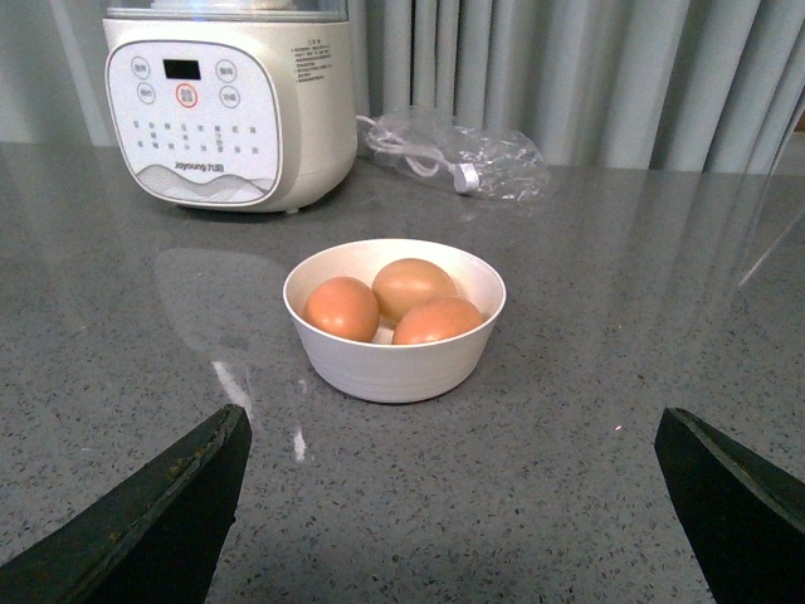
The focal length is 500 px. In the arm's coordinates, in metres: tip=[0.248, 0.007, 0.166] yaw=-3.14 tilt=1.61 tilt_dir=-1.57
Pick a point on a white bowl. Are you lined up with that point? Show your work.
White bowl: at (381, 371)
Spot straight below the gripper: below the picture
Error right in the picture ≈ -0.020 m
Error up in the picture ≈ 0.115 m
Picture right, in the arm's axes = (cos(yaw), sin(yaw)) = (cos(-3.14), sin(-3.14)) = (-1.000, -0.002)
Picture up, in the arm's axes = (-sin(yaw), cos(yaw)) = (0.002, -1.000)
Move = error right × picture right + error up × picture up = -0.020 × (-1.000, -0.002) + 0.115 × (0.002, -1.000) = (0.020, -0.115) m
Target = tip + move = (0.248, 0.007) + (0.020, -0.115) = (0.268, -0.108) m
Distance to move = √(0.020² + (-0.115)²) = 0.117 m
Lined up (within 0.02 m)? 0.117 ≥ 0.02, so no
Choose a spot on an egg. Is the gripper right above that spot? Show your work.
Egg: at (342, 307)
Spot straight below the gripper: below the picture
Error right in the picture ≈ -0.042 m
Error up in the picture ≈ 0.156 m
Picture right, in the arm's axes = (cos(yaw), sin(yaw)) = (cos(-3.14), sin(-3.14)) = (-1.000, -0.002)
Picture up, in the arm's axes = (-sin(yaw), cos(yaw)) = (0.002, -1.000)
Move = error right × picture right + error up × picture up = -0.042 × (-1.000, -0.002) + 0.156 × (0.002, -1.000) = (0.042, -0.156) m
Target = tip + move = (0.248, 0.007) + (0.042, -0.156) = (0.290, -0.149) m
Distance to move = √(0.042² + (-0.156)²) = 0.162 m
Lined up (within 0.02 m)? 0.162 ≥ 0.02, so no
